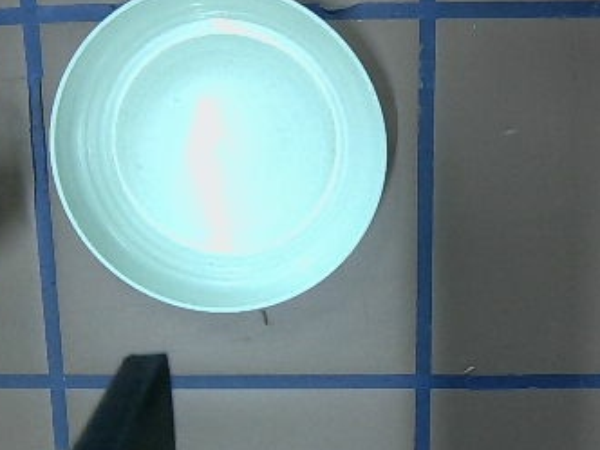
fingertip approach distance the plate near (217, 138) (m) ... 0.354
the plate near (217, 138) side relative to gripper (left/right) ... left
